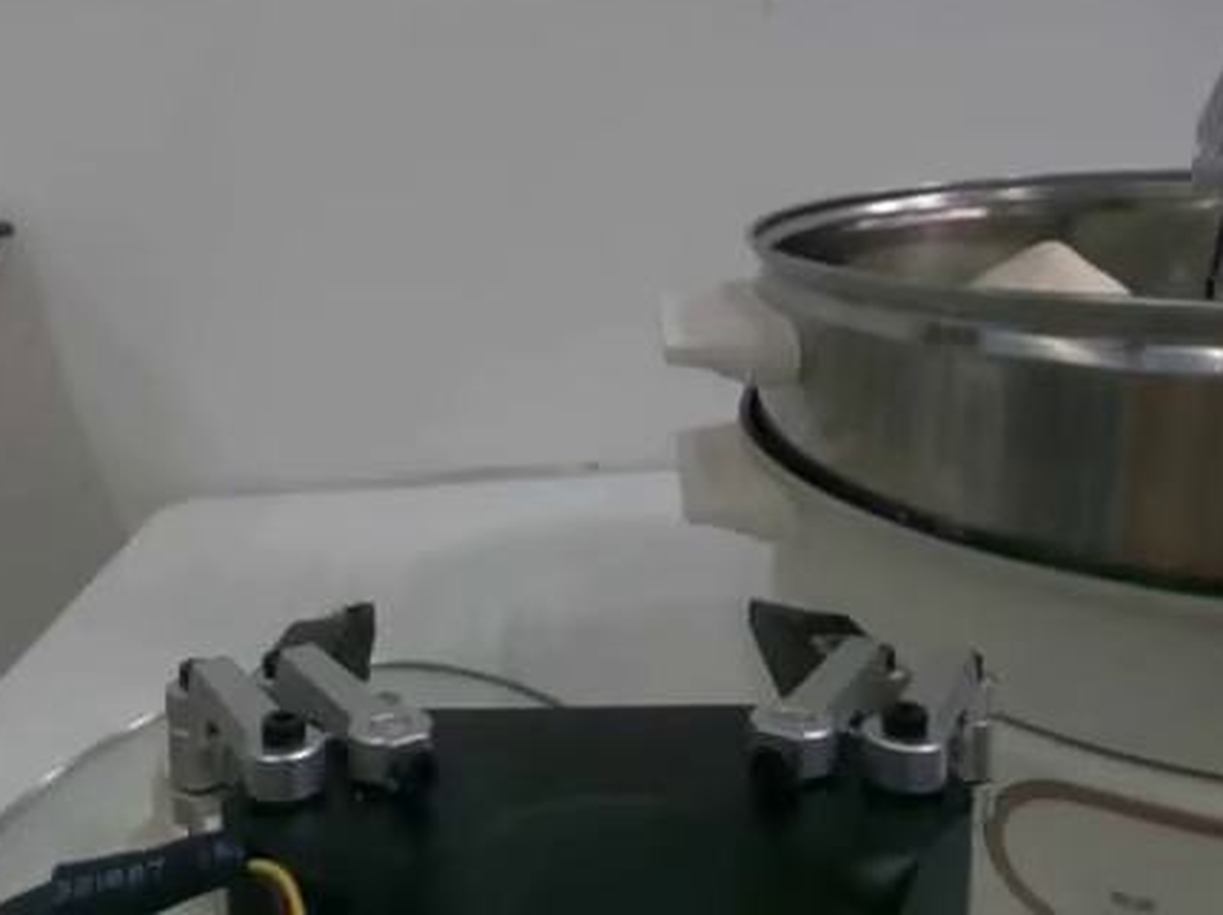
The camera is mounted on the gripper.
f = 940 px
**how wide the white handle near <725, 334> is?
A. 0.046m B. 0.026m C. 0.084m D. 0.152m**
A. 0.046m

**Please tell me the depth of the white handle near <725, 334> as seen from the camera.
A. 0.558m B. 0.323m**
B. 0.323m

